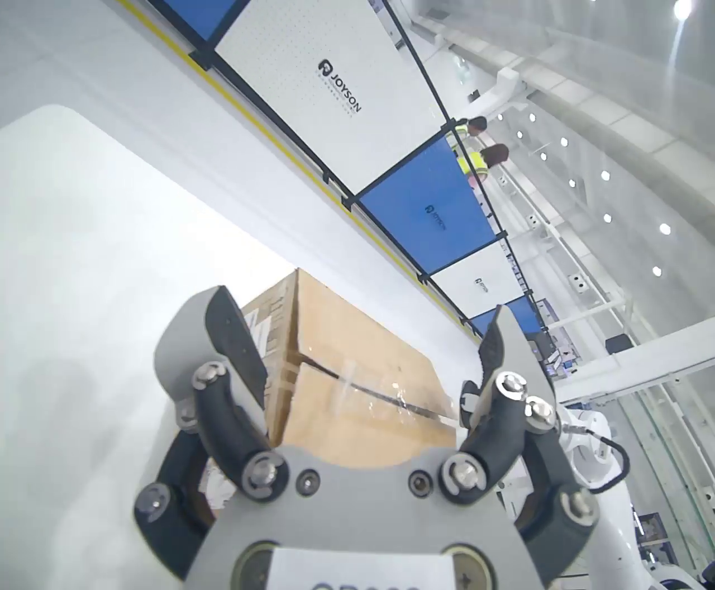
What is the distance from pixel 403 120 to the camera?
205.7cm

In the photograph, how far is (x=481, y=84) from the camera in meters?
5.880

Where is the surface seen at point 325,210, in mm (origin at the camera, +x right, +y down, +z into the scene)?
(-313, -708, 2219)

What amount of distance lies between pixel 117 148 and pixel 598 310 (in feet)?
23.112

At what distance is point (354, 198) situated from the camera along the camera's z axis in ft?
8.458

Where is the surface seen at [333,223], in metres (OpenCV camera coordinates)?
(-0.248, -0.599, 2.234)

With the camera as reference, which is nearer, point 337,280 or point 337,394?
point 337,394

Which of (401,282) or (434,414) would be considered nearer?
(434,414)

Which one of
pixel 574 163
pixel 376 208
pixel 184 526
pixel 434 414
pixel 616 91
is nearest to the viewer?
pixel 184 526

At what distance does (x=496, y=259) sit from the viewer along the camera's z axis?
326.4 cm

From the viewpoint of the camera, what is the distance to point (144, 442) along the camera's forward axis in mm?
249

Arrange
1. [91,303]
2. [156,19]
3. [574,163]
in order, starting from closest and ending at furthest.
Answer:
1. [91,303]
2. [156,19]
3. [574,163]

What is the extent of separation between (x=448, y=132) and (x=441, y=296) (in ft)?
7.396

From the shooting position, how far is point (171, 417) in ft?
0.906

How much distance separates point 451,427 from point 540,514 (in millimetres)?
370

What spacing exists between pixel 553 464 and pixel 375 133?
2.459m

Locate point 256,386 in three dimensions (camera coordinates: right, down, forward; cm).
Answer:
(-3.9, 3.4, 9.7)

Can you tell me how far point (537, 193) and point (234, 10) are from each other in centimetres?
705.7

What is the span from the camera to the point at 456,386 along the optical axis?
2.890 metres

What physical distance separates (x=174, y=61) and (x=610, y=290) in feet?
24.429

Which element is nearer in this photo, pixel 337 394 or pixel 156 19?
pixel 337 394

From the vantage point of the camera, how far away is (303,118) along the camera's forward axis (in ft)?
6.590

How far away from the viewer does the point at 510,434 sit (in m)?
0.068
